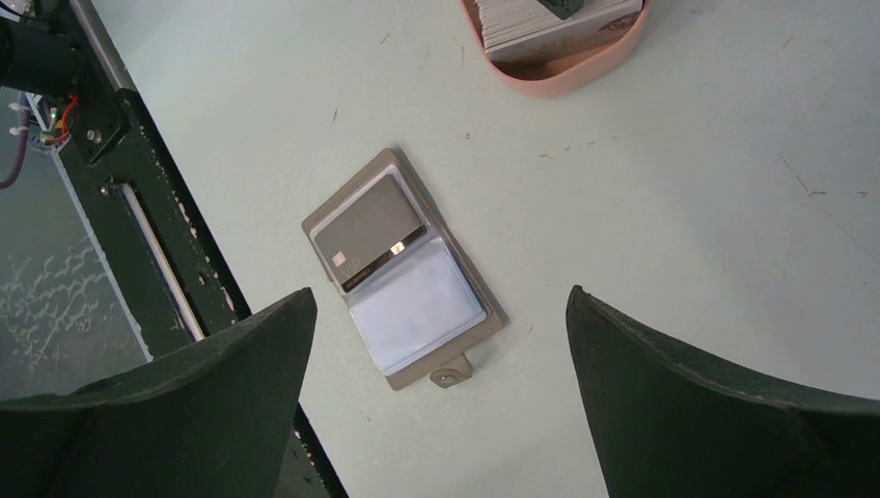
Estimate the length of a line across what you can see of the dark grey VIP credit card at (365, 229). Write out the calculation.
True span ≈ 5.2 cm
Edges: (348, 208), (389, 259)
Span in pixels = √((389 - 348)² + (259 - 208)²) = 65 px
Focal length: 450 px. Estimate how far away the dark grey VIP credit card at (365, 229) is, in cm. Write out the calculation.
Depth = focal length × true span / span in pixels = 450 × 5.2 / 65 = 36.0 cm
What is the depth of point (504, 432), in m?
0.321
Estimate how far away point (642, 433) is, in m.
0.092
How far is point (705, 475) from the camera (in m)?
0.071
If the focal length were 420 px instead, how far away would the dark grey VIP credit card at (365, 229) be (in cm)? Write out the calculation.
Depth = focal length × true span / span in pixels = 420 × 5.2 / 65 = 33.6 cm
